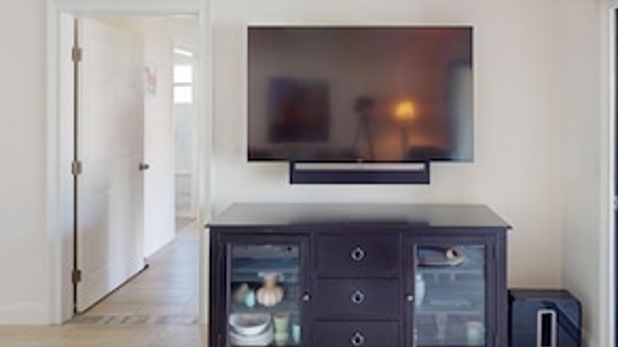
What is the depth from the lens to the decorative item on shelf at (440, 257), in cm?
304.9
